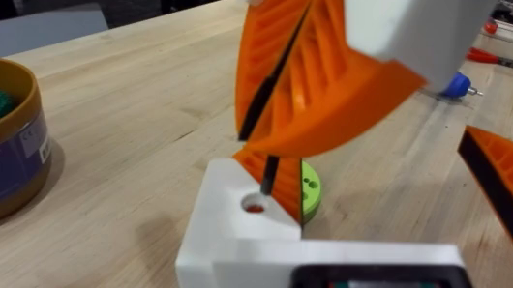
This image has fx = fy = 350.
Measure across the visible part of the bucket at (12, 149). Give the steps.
Real span ≈ 12.4 cm
Edge pixels: (22, 66), (22, 207)
Span in pixels = 207 - 66 = 141 px
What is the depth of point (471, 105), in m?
0.576
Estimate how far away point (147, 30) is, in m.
0.638
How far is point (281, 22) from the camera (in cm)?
15.0
